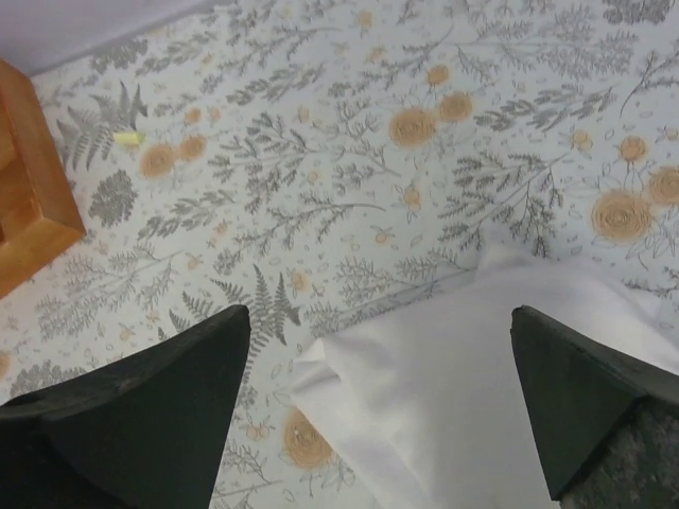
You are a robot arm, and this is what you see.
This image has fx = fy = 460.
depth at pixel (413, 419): 297 millimeters.
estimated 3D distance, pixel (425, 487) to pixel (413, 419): 42 millimeters.
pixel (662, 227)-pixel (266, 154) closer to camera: Pixel (662, 227).
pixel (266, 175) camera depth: 432 millimeters.
